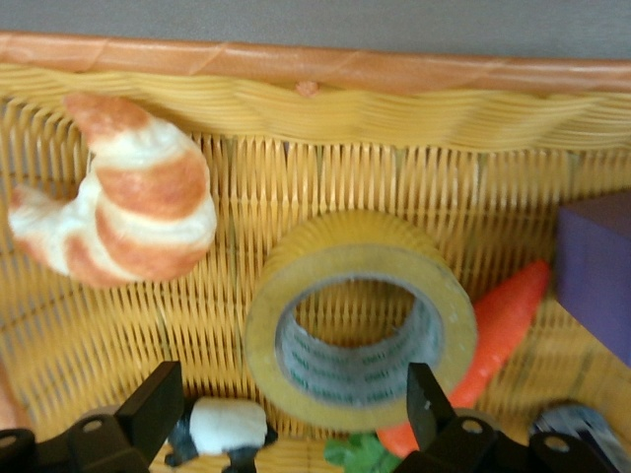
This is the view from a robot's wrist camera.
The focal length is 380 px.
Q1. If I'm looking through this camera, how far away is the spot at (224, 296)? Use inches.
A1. 9 in

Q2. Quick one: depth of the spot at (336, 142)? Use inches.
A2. 8 in

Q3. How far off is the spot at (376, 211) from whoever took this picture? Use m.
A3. 0.21 m

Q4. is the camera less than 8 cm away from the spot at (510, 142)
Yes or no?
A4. no

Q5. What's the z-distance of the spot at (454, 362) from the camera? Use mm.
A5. 188 mm

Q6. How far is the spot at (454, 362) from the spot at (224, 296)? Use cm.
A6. 13 cm

